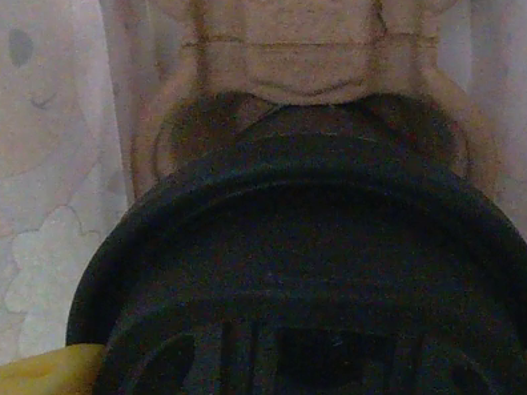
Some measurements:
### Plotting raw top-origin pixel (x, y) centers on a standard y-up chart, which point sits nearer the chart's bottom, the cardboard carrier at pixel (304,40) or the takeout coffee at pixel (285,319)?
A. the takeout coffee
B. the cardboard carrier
B

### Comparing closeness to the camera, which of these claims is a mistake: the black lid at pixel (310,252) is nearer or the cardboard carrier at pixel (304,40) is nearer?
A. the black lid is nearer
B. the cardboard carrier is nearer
B

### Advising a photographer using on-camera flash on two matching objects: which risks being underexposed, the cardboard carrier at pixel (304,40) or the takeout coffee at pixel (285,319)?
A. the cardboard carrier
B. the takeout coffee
A

